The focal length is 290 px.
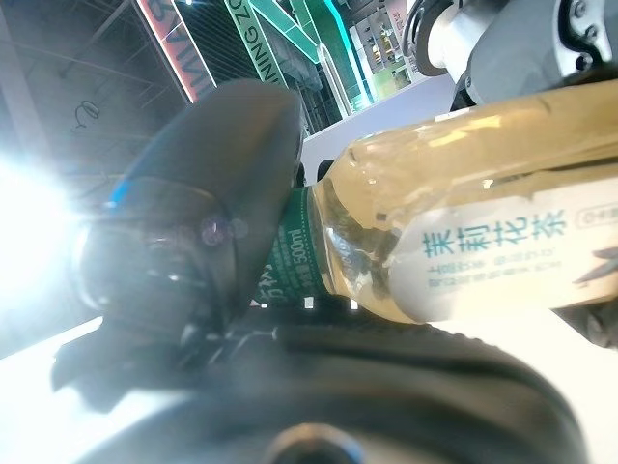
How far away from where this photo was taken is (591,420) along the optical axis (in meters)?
0.23

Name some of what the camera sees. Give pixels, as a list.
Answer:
- bottle (464, 261)

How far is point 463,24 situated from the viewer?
0.593 feet
